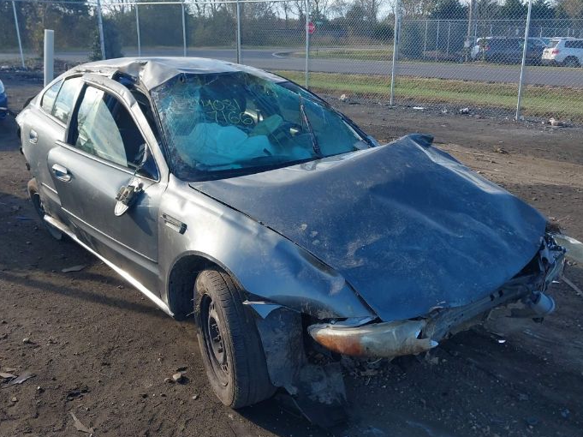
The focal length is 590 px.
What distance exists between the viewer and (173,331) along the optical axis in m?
4.12

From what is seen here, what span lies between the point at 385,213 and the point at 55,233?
3.65 metres

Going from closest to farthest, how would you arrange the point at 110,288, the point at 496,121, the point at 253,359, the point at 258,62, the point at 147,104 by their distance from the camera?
1. the point at 253,359
2. the point at 147,104
3. the point at 110,288
4. the point at 496,121
5. the point at 258,62

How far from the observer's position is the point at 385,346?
268 centimetres

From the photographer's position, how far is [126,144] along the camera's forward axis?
399cm

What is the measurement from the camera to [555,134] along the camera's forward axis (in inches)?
426

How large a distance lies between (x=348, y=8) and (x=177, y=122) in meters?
13.2

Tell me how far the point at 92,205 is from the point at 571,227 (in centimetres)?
458

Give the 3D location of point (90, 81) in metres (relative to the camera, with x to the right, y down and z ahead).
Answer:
(-1.57, -1.06, 4.52)

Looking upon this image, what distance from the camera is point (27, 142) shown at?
5.37 metres

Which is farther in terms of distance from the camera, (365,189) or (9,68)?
(9,68)

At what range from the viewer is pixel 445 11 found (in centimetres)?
1656

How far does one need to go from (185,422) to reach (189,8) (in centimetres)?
2151

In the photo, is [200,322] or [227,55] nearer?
[200,322]

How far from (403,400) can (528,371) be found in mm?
835

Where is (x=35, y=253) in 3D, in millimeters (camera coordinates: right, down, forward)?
(-2394, 324, 5451)

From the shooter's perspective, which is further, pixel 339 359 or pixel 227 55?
pixel 227 55

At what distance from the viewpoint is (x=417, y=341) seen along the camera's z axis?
2722 millimetres

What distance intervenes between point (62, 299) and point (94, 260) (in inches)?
29.9

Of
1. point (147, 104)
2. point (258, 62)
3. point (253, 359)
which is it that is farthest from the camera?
point (258, 62)

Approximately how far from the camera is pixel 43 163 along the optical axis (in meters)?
5.03

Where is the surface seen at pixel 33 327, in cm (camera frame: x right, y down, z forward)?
(-185, 78, 419)

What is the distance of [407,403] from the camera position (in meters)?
3.33
